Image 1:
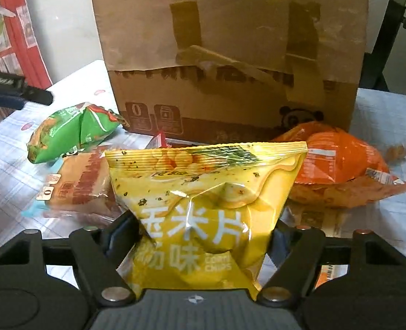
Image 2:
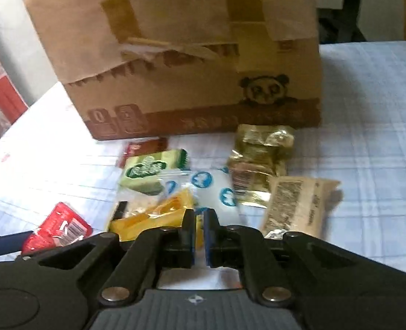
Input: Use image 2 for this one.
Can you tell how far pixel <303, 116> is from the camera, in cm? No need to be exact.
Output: about 25 centimeters
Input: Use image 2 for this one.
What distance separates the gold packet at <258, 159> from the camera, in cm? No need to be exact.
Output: about 24 centimeters
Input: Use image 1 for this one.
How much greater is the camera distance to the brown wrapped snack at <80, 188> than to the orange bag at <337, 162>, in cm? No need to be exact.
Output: about 5 centimeters
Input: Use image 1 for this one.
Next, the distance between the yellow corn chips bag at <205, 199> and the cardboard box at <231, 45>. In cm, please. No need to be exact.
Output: about 18 centimeters
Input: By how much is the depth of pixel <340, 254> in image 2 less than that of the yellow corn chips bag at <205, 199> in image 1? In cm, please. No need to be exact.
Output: 3 centimeters
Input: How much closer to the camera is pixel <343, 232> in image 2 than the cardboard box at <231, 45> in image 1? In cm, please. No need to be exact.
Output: 6 centimeters
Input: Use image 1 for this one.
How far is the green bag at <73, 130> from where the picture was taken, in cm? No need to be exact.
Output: about 28 centimeters
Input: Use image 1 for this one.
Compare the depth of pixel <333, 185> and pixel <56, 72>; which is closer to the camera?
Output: pixel <333, 185>
